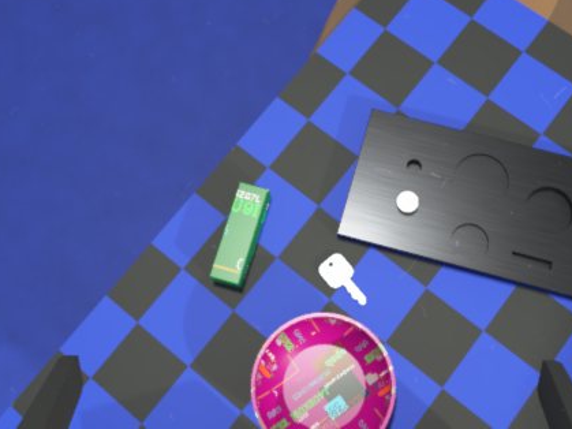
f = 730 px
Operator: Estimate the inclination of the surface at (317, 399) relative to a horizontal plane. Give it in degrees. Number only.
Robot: 0
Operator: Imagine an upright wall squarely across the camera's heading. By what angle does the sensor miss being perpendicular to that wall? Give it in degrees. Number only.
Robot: 15
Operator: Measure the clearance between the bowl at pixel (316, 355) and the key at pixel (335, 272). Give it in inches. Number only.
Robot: 1.1
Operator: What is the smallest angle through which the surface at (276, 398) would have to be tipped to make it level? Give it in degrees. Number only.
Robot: 44
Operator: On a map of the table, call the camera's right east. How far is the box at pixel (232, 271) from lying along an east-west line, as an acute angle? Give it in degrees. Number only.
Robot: 73
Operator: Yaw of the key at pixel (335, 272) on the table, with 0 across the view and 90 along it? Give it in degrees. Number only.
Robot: 51
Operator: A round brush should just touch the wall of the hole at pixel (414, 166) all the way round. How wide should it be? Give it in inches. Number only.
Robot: 0.5
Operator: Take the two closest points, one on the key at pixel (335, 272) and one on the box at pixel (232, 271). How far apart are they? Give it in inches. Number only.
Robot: 2.0
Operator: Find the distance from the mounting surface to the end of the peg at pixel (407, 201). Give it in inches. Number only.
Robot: 0.3
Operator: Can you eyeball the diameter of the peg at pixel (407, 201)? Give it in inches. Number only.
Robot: 0.6
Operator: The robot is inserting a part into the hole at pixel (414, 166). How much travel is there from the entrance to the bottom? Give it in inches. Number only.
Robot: 0.4
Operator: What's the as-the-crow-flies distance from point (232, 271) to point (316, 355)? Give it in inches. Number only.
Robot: 3.3
